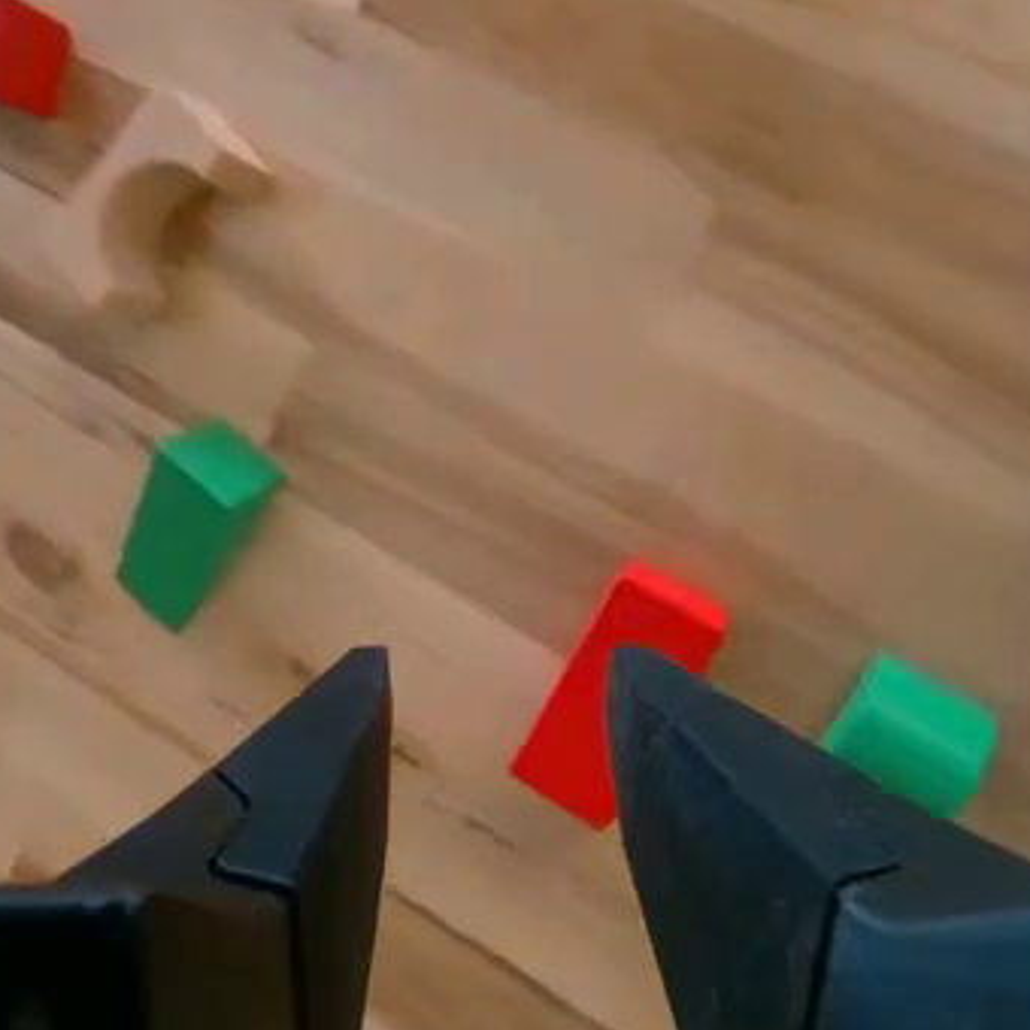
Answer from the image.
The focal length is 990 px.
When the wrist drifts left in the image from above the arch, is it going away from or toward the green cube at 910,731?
away from
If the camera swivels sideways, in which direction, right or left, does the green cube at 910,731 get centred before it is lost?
right
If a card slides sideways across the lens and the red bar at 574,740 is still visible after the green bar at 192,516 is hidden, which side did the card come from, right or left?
left
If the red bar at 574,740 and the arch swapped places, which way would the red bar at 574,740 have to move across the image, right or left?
left
